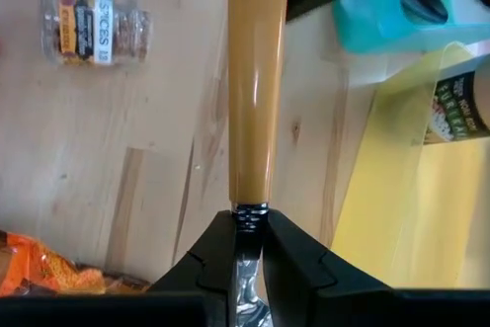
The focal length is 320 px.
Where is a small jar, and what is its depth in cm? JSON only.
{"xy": [97, 32], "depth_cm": 17.5}
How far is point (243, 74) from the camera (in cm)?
9.5
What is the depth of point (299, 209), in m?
0.263
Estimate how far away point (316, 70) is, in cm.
27.6
